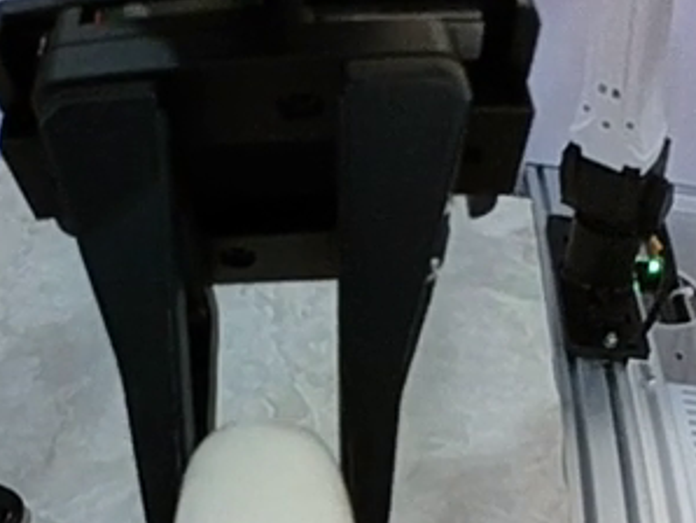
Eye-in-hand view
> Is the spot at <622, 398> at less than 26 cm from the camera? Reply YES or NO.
NO
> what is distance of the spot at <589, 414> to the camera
55.1 cm
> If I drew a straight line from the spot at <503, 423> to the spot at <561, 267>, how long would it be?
19.3 cm
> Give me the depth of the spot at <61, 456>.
49.3 cm
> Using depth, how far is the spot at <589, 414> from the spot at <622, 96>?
22.4 cm
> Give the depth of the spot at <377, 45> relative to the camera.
12.2 cm
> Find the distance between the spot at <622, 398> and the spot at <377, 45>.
50.4 cm
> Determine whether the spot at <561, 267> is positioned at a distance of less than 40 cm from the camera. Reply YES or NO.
NO
